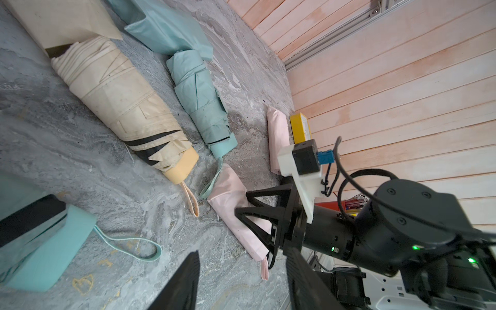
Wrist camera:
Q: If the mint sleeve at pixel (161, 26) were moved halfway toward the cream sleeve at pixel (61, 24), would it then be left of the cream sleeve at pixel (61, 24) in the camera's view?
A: No.
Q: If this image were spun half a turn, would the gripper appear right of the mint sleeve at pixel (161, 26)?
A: No.
